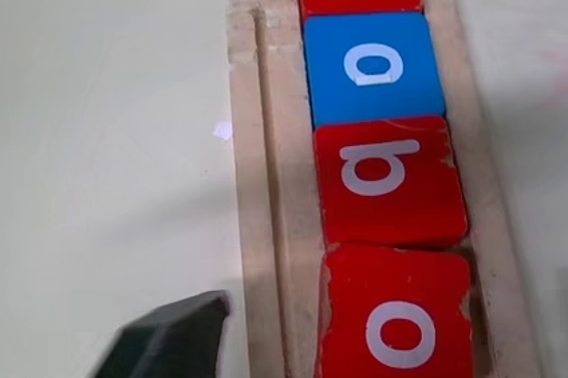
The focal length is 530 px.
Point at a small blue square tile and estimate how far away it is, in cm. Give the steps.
Position in the image: (373, 60)
Endpoints: (308, 72), (435, 62)
Size in pixels = sqrt((435 - 308)^2 + (72 - 62)^2) = 127 px
Real size: about 3.2 cm
Depth = focal length * real size / size in pixels = 530 * 3.2 / 127 = 13.4 cm
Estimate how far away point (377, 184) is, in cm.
12.1
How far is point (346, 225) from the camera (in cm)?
11.6
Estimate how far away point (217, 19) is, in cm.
15.9
